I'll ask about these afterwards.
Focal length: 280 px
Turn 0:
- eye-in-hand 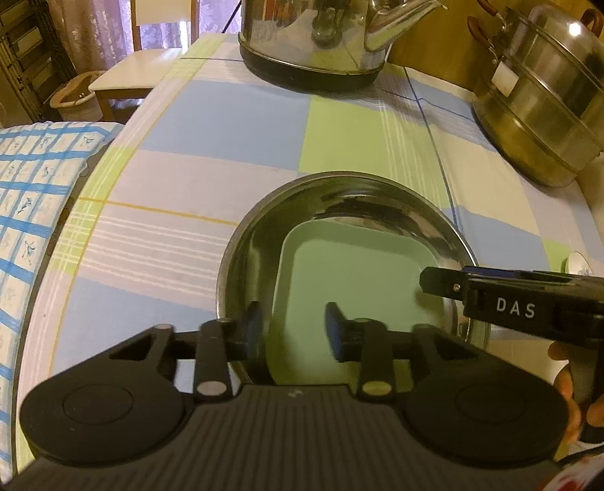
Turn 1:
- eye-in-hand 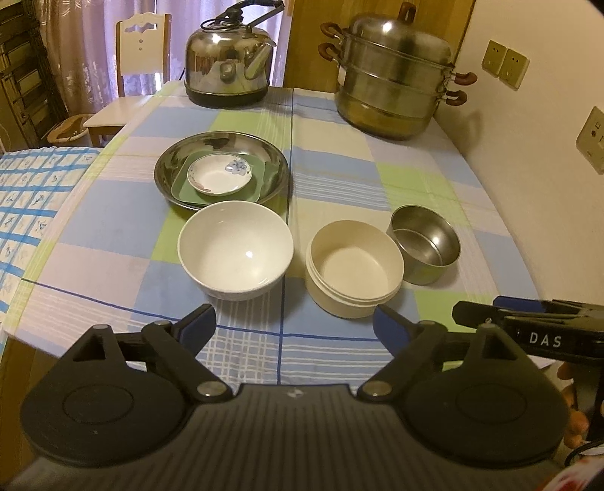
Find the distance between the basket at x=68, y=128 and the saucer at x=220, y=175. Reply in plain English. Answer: Looks like 1.859 meters.
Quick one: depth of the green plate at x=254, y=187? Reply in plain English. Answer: Somewhere near 0.434 meters.
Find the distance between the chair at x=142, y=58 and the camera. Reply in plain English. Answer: 1.223 meters.
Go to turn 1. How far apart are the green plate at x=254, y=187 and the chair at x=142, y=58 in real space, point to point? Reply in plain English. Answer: That's roughly 1.517 meters.
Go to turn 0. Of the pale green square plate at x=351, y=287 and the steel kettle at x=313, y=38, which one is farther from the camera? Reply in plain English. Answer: The steel kettle sits farther back.
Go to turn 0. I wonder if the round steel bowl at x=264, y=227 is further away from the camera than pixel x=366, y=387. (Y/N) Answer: Y
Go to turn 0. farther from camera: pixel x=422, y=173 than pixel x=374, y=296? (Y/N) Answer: Y
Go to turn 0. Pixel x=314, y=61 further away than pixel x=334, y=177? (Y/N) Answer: Y
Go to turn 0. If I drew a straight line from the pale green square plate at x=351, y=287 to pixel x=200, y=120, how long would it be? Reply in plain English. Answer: It's about 0.244 meters.
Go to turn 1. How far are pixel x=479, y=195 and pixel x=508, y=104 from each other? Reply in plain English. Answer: roughly 0.241 meters
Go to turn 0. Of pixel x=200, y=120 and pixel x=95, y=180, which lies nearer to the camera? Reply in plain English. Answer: The closer one is pixel x=95, y=180.
